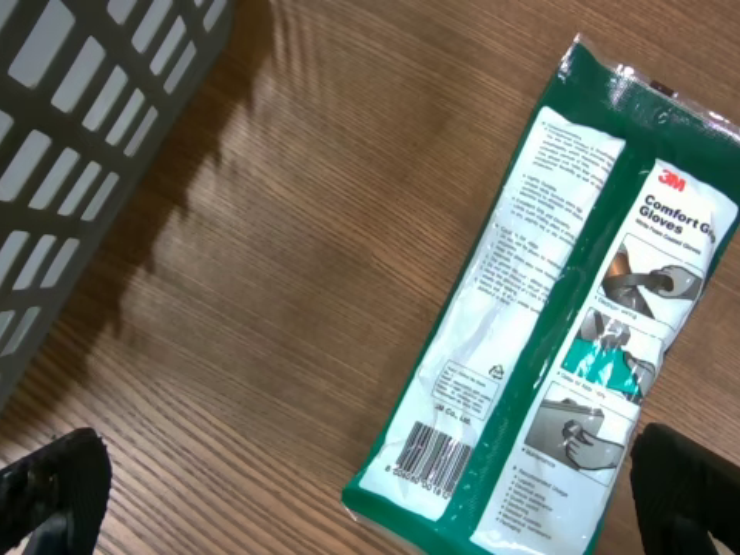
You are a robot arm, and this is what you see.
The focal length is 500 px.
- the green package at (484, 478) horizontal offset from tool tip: right by 6.1 centimeters
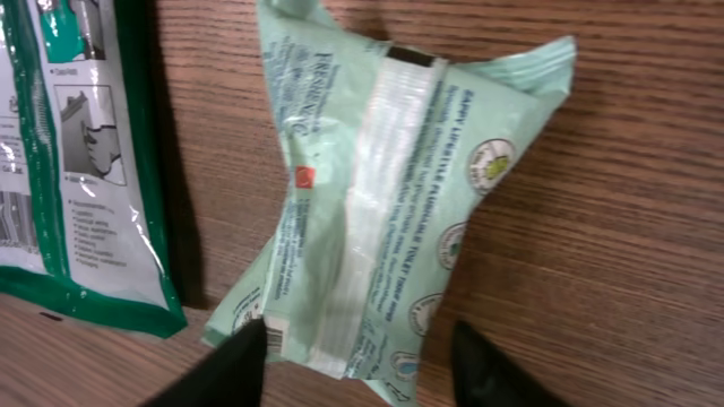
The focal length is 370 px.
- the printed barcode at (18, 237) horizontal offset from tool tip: left by 17.6 centimeters
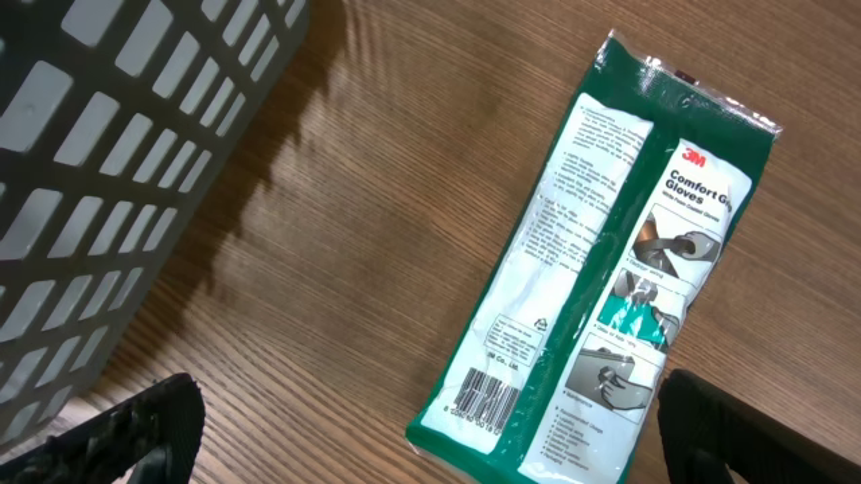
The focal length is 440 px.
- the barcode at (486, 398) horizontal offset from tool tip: right by 3.3 centimeters
